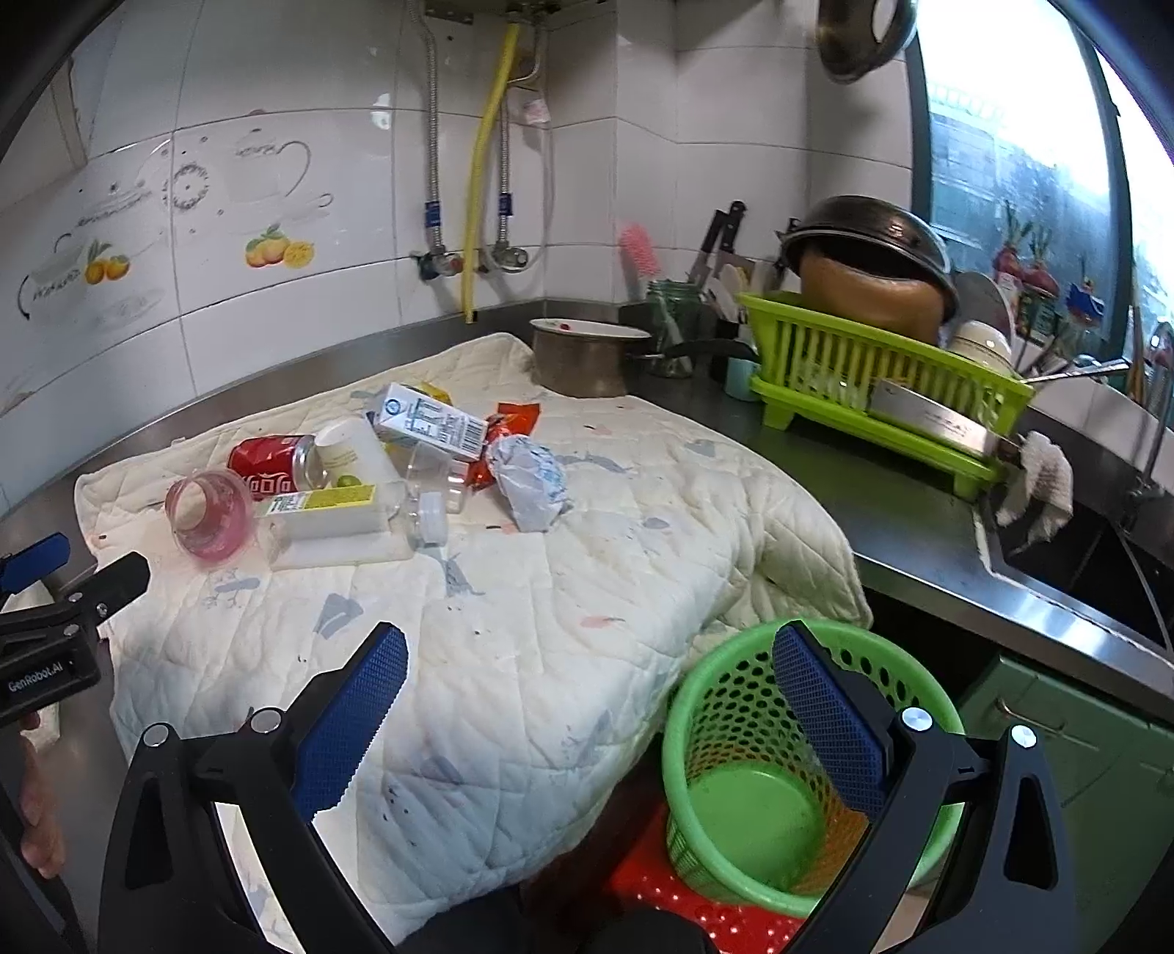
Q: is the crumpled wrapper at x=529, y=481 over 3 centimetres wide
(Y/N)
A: Y
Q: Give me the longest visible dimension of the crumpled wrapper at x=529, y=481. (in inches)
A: 3.1 inches
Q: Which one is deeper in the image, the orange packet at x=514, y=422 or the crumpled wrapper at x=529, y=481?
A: the orange packet
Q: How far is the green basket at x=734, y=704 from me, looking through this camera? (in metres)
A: 0.390 metres
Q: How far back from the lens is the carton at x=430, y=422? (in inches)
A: 15.2 inches
